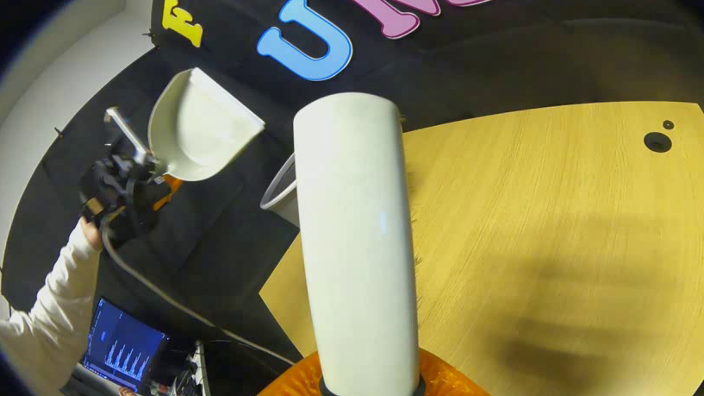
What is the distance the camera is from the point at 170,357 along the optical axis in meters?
1.013

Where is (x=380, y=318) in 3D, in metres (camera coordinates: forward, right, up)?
(0.079, 0.009, -0.043)

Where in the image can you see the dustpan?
(200, 124)

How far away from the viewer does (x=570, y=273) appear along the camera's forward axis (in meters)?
0.269

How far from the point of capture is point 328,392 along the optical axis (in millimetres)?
80

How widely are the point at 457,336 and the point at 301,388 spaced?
0.337 m

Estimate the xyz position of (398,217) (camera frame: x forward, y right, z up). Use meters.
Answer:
(0.086, 0.015, -0.007)

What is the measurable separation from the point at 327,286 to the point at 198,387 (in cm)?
137.4

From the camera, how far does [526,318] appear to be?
27.6cm

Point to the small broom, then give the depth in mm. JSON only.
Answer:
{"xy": [353, 246], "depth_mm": 82}

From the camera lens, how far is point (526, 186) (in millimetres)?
417

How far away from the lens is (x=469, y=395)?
0.069 meters

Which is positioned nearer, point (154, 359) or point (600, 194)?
point (600, 194)

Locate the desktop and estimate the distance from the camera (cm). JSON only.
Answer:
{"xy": [573, 272], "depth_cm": 26.5}

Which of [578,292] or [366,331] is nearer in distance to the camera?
[366,331]

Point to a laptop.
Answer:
(122, 346)

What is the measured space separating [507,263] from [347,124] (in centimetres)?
38.1

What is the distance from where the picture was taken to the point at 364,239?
82mm

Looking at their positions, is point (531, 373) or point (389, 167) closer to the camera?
point (389, 167)

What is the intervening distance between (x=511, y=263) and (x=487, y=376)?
0.191m

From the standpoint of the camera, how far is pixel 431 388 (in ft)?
0.258
